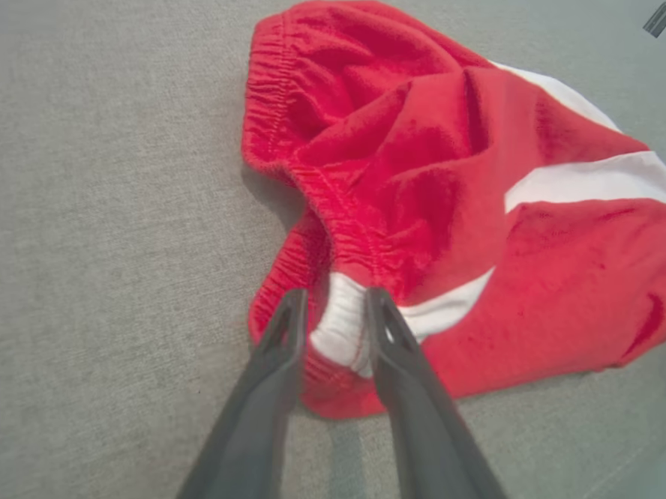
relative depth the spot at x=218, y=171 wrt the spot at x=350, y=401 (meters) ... 0.046
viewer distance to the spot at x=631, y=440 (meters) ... 0.166
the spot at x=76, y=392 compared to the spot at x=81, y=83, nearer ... spot at x=76, y=392
